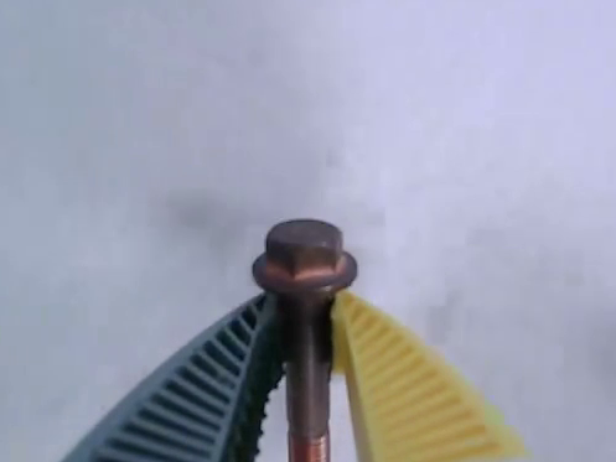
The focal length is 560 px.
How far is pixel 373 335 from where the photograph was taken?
11.2 cm

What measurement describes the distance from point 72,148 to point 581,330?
0.137 metres

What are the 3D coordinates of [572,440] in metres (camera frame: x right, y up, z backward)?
(0.072, -0.057, -0.153)

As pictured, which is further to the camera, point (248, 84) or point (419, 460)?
point (248, 84)

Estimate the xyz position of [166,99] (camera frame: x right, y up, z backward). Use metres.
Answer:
(-0.033, 0.031, -0.133)

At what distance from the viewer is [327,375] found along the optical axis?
0.424ft

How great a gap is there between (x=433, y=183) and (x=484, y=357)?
0.048 m

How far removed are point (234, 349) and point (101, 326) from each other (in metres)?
0.052

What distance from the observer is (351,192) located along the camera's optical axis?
0.454 feet

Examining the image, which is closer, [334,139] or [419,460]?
[419,460]

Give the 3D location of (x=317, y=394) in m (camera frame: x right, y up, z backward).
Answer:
(0.002, -0.037, -0.130)

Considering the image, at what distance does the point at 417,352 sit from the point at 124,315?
7.6cm

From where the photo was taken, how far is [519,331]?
147mm

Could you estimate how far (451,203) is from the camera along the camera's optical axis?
140 mm

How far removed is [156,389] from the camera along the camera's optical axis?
9.6 centimetres

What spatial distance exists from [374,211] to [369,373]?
1.89 inches

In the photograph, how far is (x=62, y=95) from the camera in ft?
0.433

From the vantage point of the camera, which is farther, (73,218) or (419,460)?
(73,218)

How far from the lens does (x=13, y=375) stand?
14.5cm

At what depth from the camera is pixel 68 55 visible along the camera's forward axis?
0.427 ft

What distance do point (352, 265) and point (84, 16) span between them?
0.083 metres
